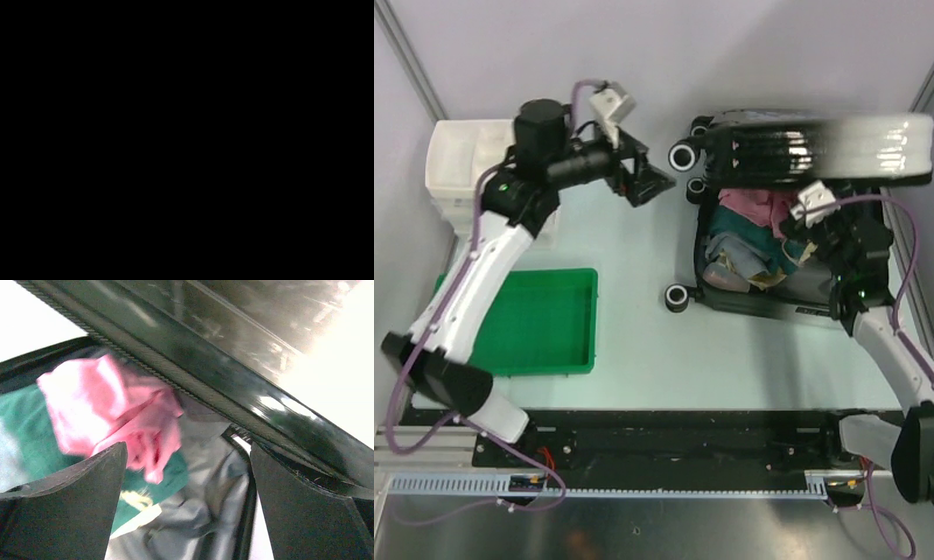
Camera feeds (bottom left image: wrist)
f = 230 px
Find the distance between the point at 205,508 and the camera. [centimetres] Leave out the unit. 46.1
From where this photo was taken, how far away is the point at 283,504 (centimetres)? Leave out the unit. 10.0
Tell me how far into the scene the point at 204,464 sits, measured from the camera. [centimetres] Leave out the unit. 42.6
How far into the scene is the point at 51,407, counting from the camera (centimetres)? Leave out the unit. 28.1
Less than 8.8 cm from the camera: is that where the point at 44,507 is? yes
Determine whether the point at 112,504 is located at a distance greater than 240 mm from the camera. no
